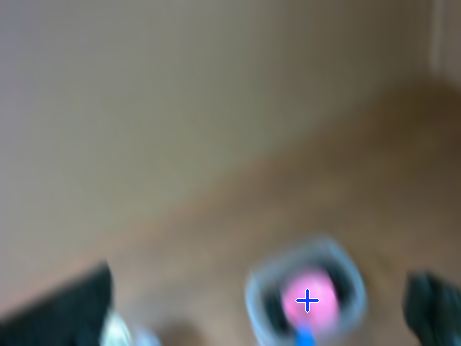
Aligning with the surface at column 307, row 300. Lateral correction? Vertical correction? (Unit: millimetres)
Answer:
61 to the right, 280 down
